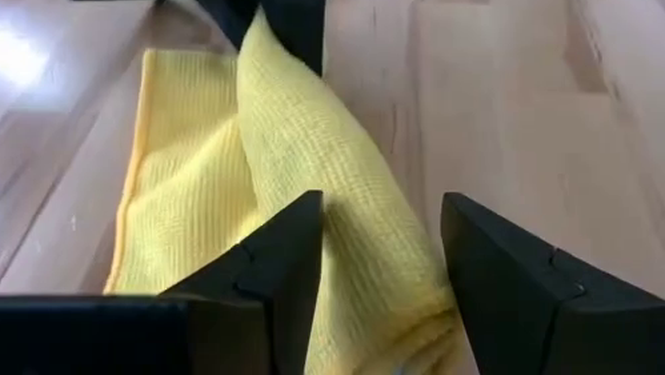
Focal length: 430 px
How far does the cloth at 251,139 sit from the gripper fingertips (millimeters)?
The cloth at 251,139 is 60 mm away.
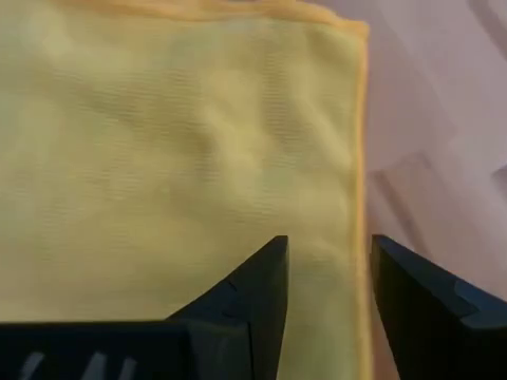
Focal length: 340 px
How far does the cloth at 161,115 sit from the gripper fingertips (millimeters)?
The cloth at 161,115 is 81 mm away.
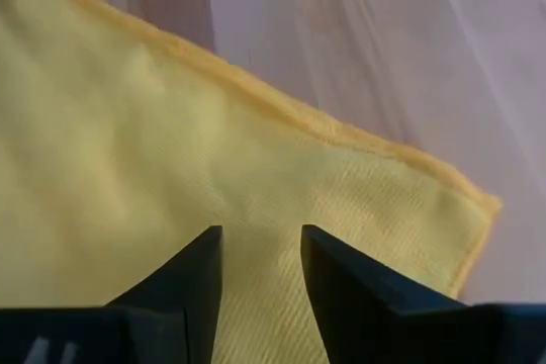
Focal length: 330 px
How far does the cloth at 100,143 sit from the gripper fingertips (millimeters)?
The cloth at 100,143 is 82 mm away.
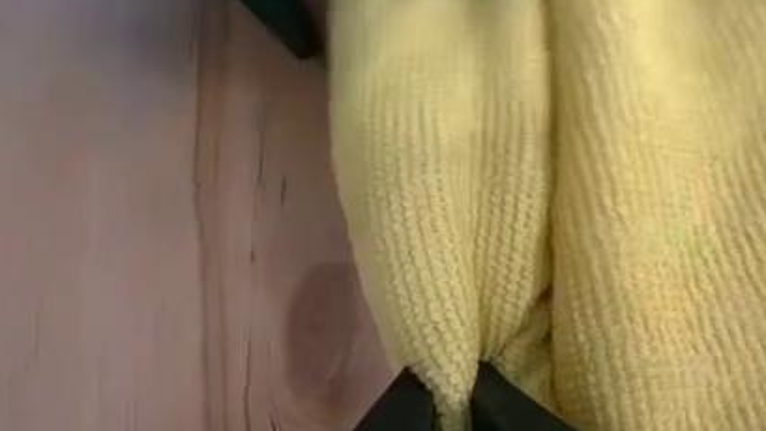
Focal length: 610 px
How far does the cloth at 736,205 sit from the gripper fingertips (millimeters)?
The cloth at 736,205 is 56 mm away.
